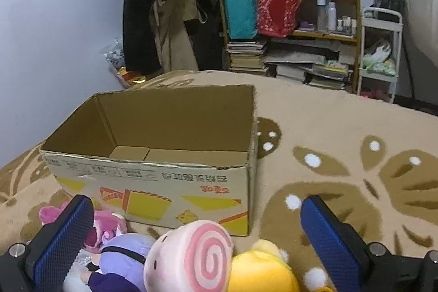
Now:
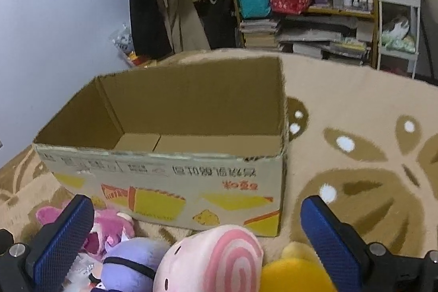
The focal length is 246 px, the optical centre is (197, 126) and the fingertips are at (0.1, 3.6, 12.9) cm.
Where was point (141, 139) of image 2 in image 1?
[132, 150]
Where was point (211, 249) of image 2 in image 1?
[190, 237]
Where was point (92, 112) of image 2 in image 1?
[91, 126]
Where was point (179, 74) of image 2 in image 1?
[168, 97]
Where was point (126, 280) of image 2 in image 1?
[121, 265]
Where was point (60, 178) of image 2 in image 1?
[61, 181]
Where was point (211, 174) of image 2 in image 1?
[192, 180]
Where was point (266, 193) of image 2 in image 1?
[235, 196]
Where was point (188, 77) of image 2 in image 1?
[176, 99]
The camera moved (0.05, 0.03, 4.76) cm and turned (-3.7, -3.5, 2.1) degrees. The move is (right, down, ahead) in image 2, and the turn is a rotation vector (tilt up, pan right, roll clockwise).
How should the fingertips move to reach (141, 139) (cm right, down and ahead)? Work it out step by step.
Same point in image 1: (132, 150)
Lens distortion: small
With the camera's turn undone = (132, 150) rotated by (3.7, 3.5, -2.1) degrees = (149, 136)
Parallax in x = 149 - 141 = 8 px, too small to triangulate
Depth by eye: about 35.9 cm
Right of the camera = (x - centre x) * depth / focal length = (141 - 197) * 35.9 / 246 = -8.2 cm
Down from the camera = (y - centre y) * depth / focal length = (139 - 126) * 35.9 / 246 = 1.9 cm
Offset = (right, down, depth) - fingertips = (-8.2, 1.9, 35.9) - (0.1, 3.6, 12.9) = (-8.3, -1.7, 23.0) cm
Is that point where the fingertips would close? no
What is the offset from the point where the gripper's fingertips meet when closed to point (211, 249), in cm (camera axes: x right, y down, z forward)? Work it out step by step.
Same point in image 1: (190, 237)
Lens distortion: significant, but it mostly cancels in the depth
With the camera's turn undone = (190, 237) rotated by (3.7, 3.5, -2.1) degrees = (209, 218)
Parallax in y = 218 - 249 = -31 px
Pixels from centre = 218 - 126 = 92 px
Depth = (focal length * move down - pixels from centre * move ahead) / parallax = (246 * 0.03 - 92 * 4.76) / (-31) = (7.38 - 437.92) / (-31) = -430.54 / (-31) = 13.9 cm
Right of the camera: about 0.8 cm
Down from the camera: about 7.6 cm
Offset = (right, down, depth) - fingertips = (0.8, 7.6, 13.9) - (0.1, 3.6, 12.9) = (0.7, 4.0, 1.0) cm
Is that point where the fingertips would close? no
